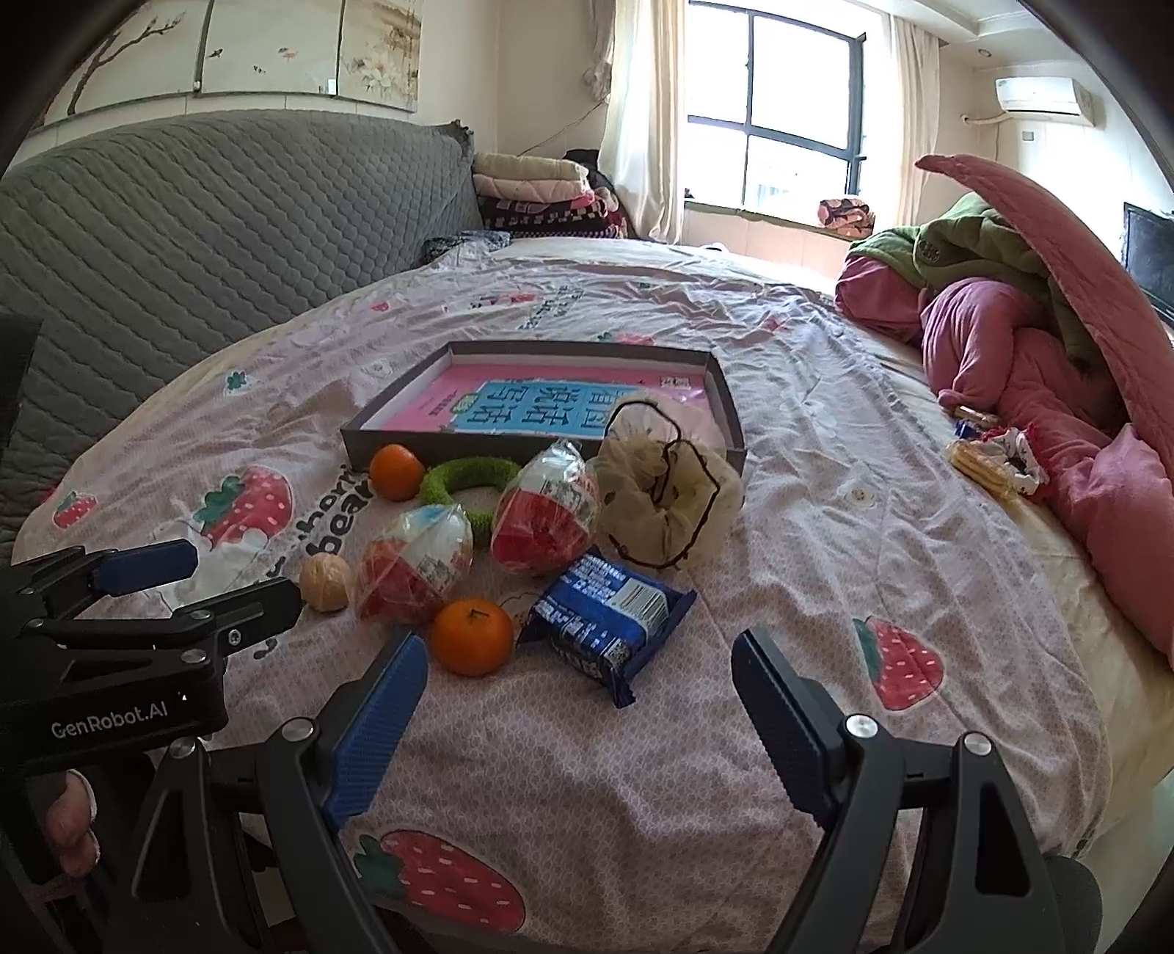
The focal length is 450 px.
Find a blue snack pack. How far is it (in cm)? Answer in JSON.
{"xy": [606, 613], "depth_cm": 19.6}
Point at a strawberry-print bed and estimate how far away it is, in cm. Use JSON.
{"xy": [704, 770], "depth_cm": 15.5}
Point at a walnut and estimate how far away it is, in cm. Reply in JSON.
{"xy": [325, 580], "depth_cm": 21.4}
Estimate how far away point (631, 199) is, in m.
2.164
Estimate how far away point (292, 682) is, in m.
0.179
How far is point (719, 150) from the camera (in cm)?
247.8
